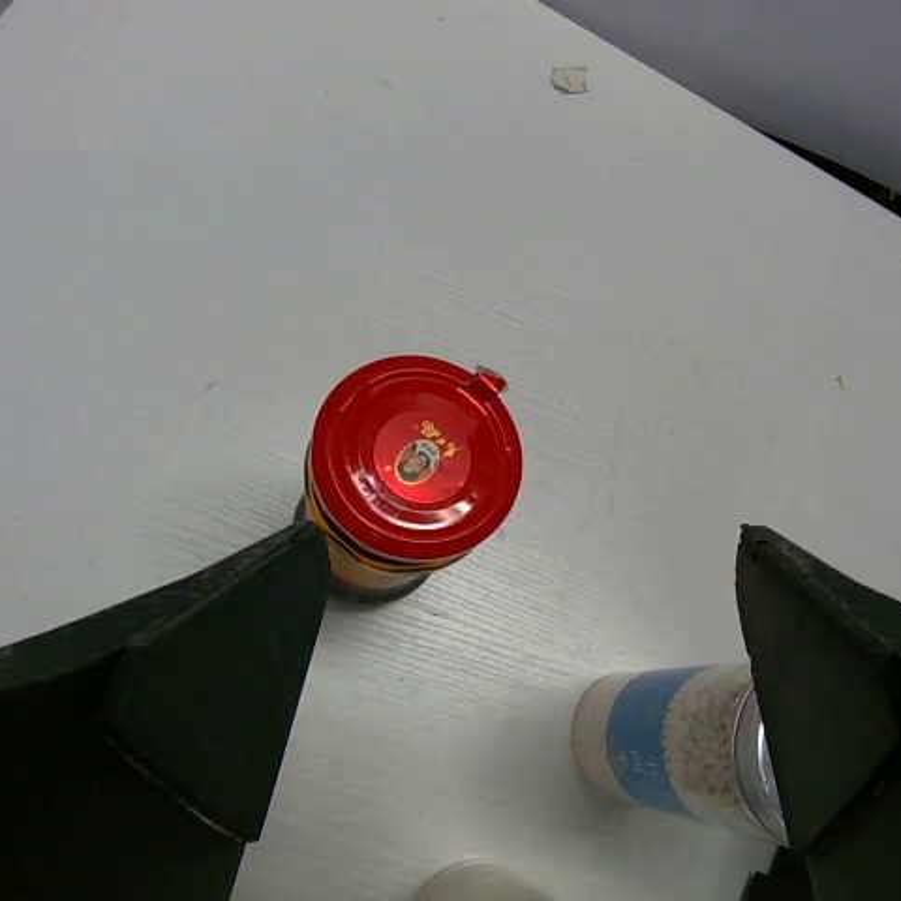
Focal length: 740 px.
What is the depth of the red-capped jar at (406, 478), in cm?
22.3
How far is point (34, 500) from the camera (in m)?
0.30
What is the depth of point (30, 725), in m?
0.07
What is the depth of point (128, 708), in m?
0.08
